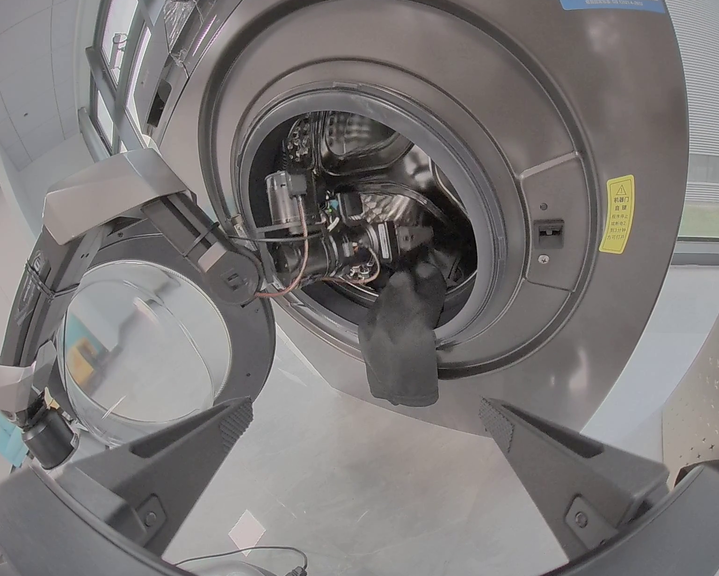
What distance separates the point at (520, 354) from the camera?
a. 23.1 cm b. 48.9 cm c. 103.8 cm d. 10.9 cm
a. 23.1 cm
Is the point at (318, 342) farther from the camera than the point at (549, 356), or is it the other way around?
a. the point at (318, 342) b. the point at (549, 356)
a. the point at (318, 342)
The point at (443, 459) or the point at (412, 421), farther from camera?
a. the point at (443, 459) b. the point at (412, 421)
b. the point at (412, 421)
